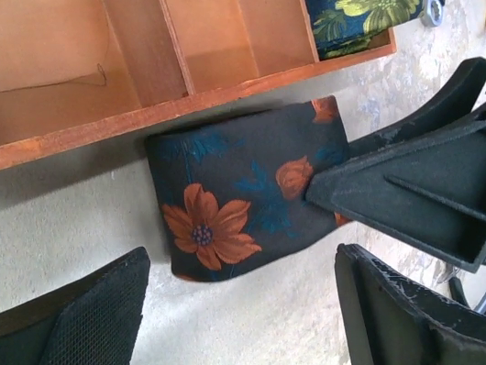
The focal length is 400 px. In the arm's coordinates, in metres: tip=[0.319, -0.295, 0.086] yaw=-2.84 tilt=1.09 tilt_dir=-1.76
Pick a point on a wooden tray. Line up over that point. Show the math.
Wooden tray: at (40, 57)
Where the gripper would land: (202, 248)
Offset right in the image ≈ -0.059 m
Offset up in the image ≈ 0.080 m
Image right, in the arm's axes = (cos(yaw), sin(yaw)) = (cos(-2.84), sin(-2.84)) = (-0.955, -0.297)
Image up, in the arm's axes = (-sin(yaw), cos(yaw)) = (0.297, -0.955)
Move = offset right × image right + offset up × image up = -0.059 × (-0.955, -0.297) + 0.080 × (0.297, -0.955) = (0.080, -0.059) m
Goal = tip + move = (0.319, -0.295) + (0.080, -0.059) = (0.399, -0.354) m
Length of the move = √(0.080² + (-0.059)²) = 0.099 m
Lined up before moving (within 0.02 m)? 0.099 ≥ 0.02, so no
